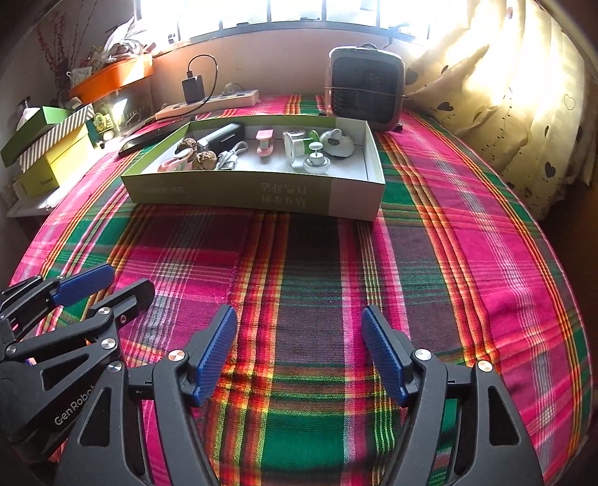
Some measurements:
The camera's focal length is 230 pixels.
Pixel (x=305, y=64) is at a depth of 0.438 m.
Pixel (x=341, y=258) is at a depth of 0.148 m.
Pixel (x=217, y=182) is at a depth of 0.160 m.
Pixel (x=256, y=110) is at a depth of 0.372 m.
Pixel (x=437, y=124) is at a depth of 0.392 m.
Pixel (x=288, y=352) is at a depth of 0.110 m.
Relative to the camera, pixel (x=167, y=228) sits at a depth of 0.170 m.
